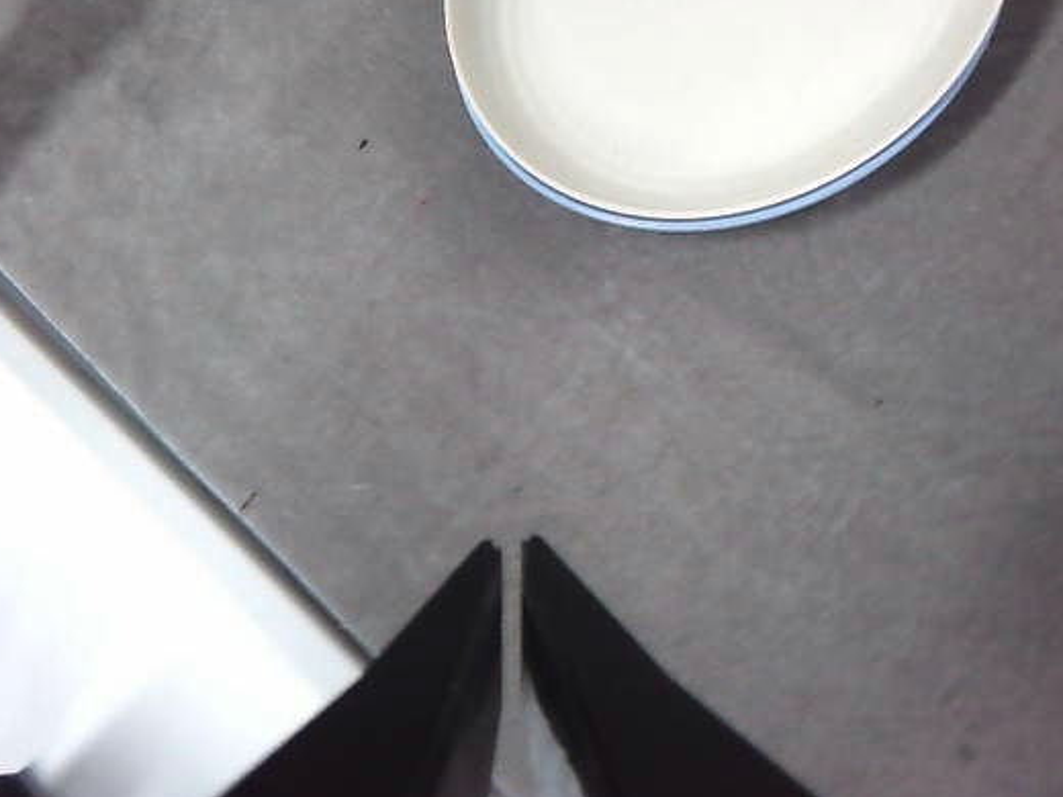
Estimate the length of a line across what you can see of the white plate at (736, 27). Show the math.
Real span ≈ 19.0 cm
Edge pixels: (448, 47), (986, 47)
Span in the image = 986 − 448 = 538 px
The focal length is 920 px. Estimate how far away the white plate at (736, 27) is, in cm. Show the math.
Distance = focal length × real span ÷ span in the image = 920 × 19.0 ÷ 538 = 32.5 cm
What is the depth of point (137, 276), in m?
0.421
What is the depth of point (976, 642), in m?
0.280
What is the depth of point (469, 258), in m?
0.370
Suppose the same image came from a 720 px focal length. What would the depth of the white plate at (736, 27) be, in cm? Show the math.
Distance = focal length × real span ÷ span in the image = 720 × 19.0 ÷ 538 = 25.4 cm
